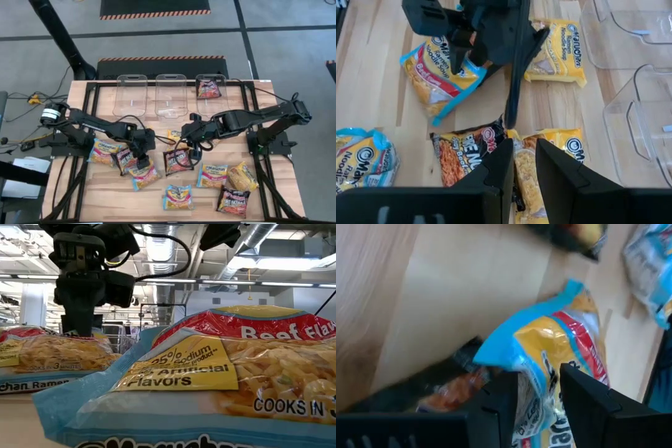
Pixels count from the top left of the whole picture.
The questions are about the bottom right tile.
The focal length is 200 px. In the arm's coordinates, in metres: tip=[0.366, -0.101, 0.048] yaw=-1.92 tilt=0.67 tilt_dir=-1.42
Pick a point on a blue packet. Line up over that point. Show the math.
Blue packet: at (559, 342)
Going straight down, the gripper lands at: (538, 373)
Error right in the picture ~ 0.010 m
Error up in the picture ~ 0.017 m
Picture right, in the arm's axes = (cos(yaw), sin(yaw)) = (cos(-1.92), sin(-1.92)) = (-0.342, -0.940)
Picture up, in the arm's axes = (-sin(yaw), cos(yaw)) = (0.940, -0.342)
Move = error right * picture right + error up * picture up = 0.010 * (-0.342, -0.940) + 0.017 * (0.940, -0.342) = (0.013, -0.015) m
Goal = tip + move = (0.366, -0.101) + (0.013, -0.015) = (0.379, -0.116) m
Distance to move = sqrt(0.013**2 + (-0.015)**2) = 0.01985 m
Lined up already (within 0.02 m)? 0.01985 < 0.02, so yes
